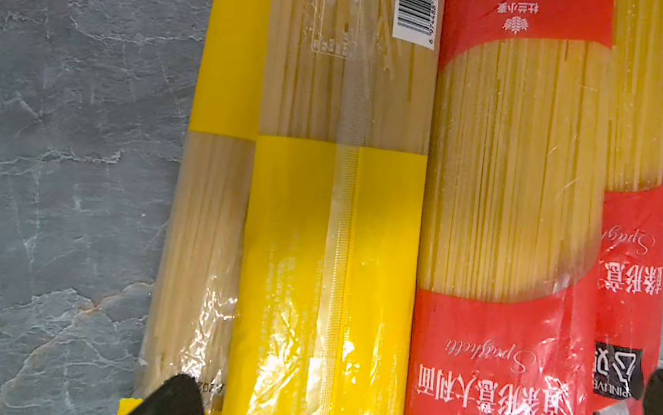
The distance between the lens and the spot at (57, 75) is 10.0 inches.
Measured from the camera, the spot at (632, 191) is 7.6 inches away.
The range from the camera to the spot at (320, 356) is 7.9 inches.
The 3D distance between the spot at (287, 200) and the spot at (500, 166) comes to 3.7 inches.
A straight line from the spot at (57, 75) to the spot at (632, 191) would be 11.1 inches long.
